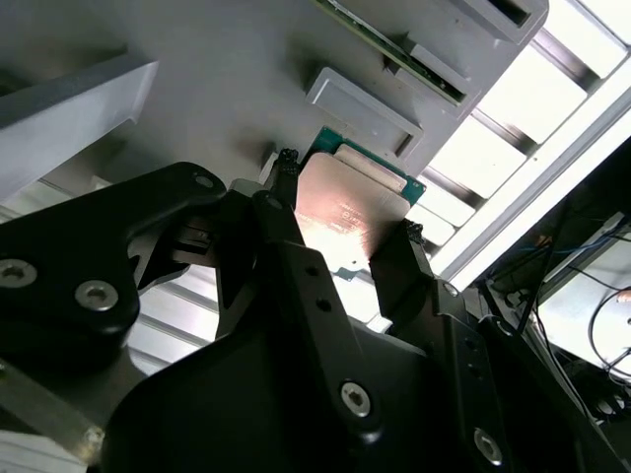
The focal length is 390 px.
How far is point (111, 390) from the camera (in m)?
0.061
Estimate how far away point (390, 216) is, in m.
0.147
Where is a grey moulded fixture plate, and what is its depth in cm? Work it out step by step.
Location: (342, 99)
Edges: (314, 81), (416, 146)
Size in pixels = √((416 - 314)² + (146 - 81)²) = 121 px
True size ≈ 5.8 cm
Depth = focal length × true size / size in pixels = 390 × 5.8 / 121 = 18.7 cm
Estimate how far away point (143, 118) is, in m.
0.199
